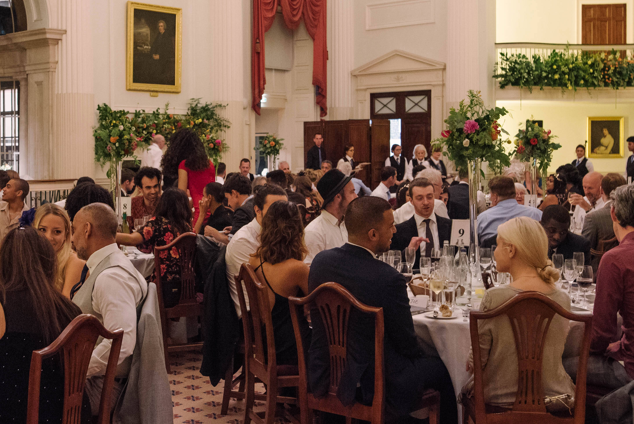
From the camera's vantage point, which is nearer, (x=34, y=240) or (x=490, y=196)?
(x=34, y=240)

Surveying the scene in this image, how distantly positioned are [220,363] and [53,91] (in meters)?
8.65

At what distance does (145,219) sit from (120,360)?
11.1 feet

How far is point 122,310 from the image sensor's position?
355 centimetres

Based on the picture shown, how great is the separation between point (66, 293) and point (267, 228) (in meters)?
1.10

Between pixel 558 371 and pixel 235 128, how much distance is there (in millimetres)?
11587

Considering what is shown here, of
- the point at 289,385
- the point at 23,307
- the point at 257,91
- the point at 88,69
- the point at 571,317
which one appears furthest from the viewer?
the point at 257,91

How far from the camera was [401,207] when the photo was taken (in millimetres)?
7088

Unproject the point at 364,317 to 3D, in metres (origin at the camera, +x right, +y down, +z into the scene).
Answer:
(0.21, 0.48, 3.95)

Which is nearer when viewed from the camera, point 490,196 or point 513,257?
point 513,257

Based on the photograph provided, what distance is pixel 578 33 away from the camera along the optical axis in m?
20.4

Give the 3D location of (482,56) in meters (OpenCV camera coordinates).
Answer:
(3.00, -2.85, 15.92)

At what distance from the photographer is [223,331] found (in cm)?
513

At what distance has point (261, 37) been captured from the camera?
15.5 m

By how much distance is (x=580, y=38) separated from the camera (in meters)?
20.4

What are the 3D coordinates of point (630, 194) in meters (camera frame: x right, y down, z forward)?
(1.47, -0.09, 4.25)

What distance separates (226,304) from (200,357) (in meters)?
1.83

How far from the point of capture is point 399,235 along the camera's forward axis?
6.76 metres

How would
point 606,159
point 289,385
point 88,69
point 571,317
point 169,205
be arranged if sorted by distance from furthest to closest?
1. point 606,159
2. point 88,69
3. point 169,205
4. point 289,385
5. point 571,317

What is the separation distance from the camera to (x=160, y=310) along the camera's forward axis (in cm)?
605

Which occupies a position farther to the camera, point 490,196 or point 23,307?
point 490,196

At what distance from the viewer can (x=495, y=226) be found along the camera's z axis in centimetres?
656

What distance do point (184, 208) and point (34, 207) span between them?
9.70 feet
